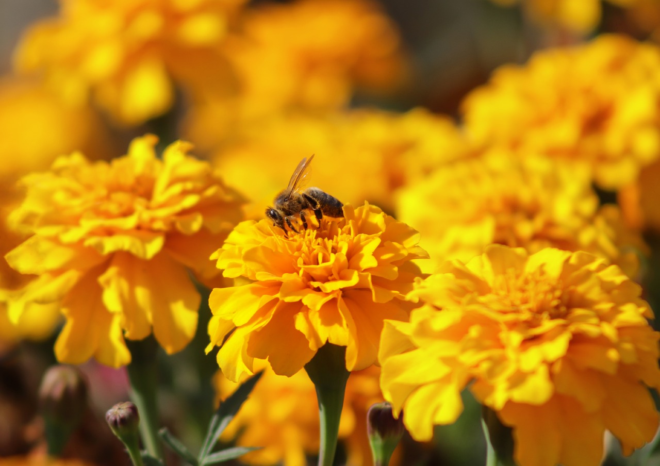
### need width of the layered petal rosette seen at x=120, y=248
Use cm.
approximately 4.0cm

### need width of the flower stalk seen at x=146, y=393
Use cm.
approximately 0.4cm

